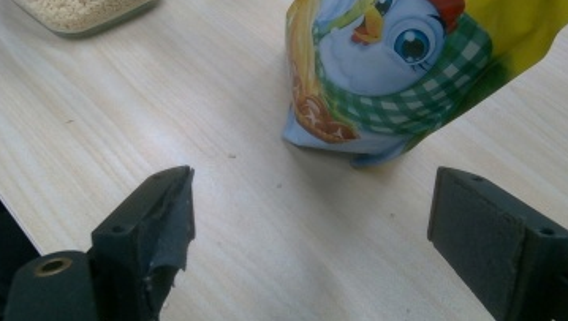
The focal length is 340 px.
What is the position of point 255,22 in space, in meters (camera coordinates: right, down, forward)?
(-0.018, -0.085, 0.213)

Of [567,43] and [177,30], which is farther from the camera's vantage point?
[567,43]

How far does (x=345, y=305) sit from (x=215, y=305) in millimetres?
51

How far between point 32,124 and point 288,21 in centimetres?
12.5

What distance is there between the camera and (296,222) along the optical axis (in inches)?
5.90

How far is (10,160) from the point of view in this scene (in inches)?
5.62

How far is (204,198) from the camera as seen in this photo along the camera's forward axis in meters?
0.148

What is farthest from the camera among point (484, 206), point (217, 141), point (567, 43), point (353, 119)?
point (567, 43)

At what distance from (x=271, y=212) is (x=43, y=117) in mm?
114

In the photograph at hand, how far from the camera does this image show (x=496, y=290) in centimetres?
7.4

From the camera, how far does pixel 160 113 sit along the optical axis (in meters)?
0.167

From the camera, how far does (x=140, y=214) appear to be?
0.069m

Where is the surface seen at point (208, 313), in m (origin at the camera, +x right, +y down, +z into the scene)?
(-0.028, 0.057, 0.126)

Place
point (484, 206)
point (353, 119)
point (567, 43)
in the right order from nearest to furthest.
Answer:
point (484, 206), point (353, 119), point (567, 43)

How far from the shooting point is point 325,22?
12.3 cm

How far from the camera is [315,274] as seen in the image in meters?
0.140

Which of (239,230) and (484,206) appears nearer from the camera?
(484,206)

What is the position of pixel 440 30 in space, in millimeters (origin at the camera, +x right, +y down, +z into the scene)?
(40, -33, 89)

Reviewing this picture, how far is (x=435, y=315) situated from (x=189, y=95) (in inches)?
5.94

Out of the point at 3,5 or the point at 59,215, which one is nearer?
the point at 59,215

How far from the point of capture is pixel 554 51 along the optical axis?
253mm

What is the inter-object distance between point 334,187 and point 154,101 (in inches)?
3.86

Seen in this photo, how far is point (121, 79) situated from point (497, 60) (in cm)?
16.3
